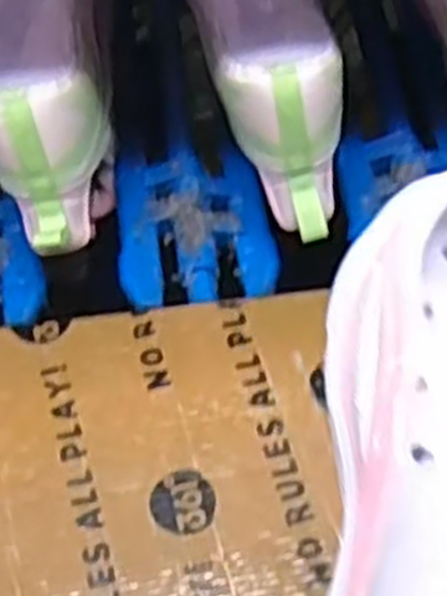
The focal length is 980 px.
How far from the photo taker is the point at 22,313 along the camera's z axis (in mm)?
580

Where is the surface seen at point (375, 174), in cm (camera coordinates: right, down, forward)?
(9.7, -7.7, 63.0)

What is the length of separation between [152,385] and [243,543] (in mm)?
99

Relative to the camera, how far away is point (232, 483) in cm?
47.2

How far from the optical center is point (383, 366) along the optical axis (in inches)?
10.88

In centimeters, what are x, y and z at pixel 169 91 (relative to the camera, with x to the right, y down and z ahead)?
(-3.3, -13.1, 66.5)

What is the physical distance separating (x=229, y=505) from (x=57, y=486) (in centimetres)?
8.4

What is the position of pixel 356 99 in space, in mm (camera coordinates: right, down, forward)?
(90, -130, 675)

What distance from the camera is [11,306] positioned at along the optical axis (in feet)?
1.908

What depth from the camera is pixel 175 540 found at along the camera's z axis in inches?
17.98

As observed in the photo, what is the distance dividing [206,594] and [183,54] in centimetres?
38.0

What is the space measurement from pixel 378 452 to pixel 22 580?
0.787 feet

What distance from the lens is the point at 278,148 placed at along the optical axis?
1.813 ft

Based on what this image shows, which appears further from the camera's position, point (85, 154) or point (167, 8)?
point (167, 8)

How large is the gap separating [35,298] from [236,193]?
0.463ft

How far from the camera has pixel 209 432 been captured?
489mm

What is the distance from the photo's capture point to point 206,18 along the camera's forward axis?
0.604 metres

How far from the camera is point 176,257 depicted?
600mm

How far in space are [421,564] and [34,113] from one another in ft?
1.132
